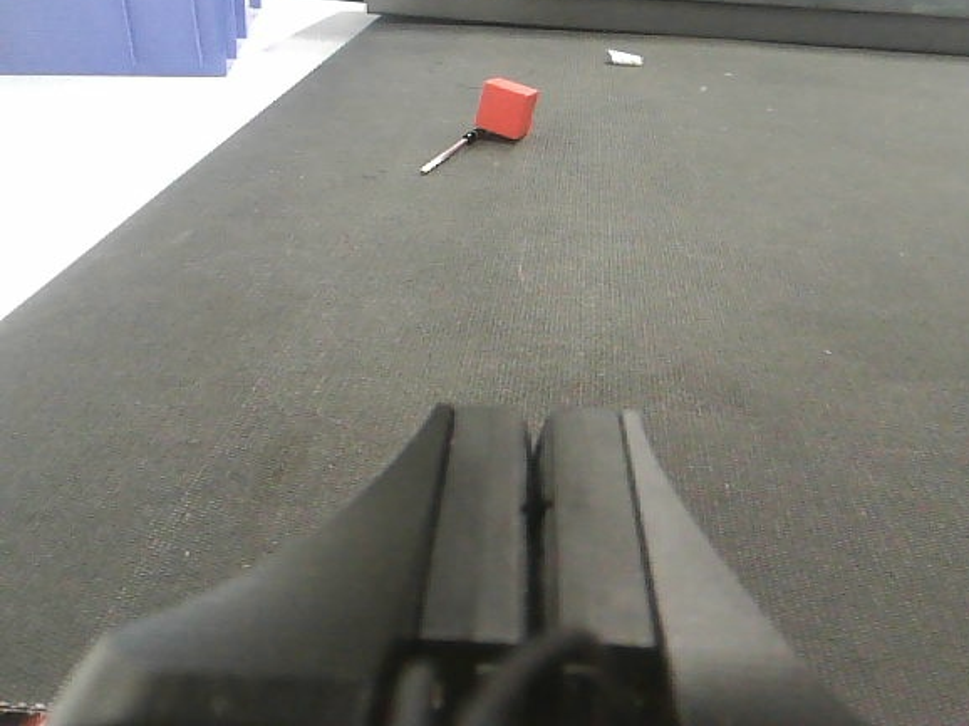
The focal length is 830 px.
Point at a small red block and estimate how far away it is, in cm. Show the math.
Pixel: (505, 113)
Edge pixels: (480, 102), (533, 115)
Span in the image = sqrt((533 - 480)**2 + (115 - 102)**2) = 55 px
Actual span ~ 4.3 cm
Depth = focal length * actual span / span in the image = 830 * 4.3 / 55 = 64.9 cm
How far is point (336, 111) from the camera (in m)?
0.70
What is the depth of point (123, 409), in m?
0.32
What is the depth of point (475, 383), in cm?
34.5
